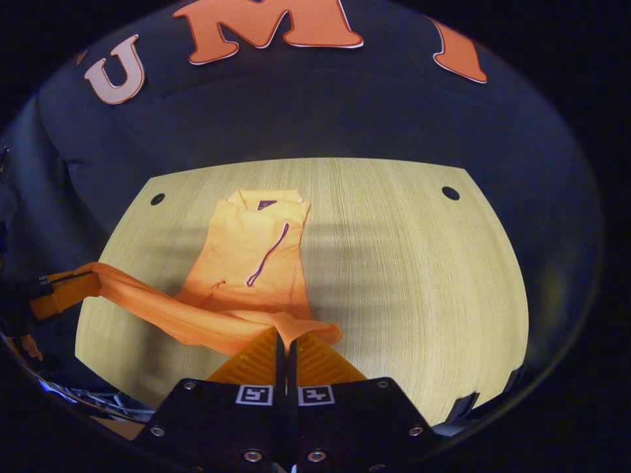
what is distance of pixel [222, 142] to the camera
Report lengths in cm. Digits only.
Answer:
48.6
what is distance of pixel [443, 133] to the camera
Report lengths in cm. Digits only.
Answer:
42.3
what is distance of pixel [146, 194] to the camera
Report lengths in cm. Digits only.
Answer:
53.8
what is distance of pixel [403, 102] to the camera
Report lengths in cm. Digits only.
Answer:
36.2
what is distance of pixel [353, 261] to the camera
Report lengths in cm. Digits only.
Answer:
37.4
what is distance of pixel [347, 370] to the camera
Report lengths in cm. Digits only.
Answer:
8.8
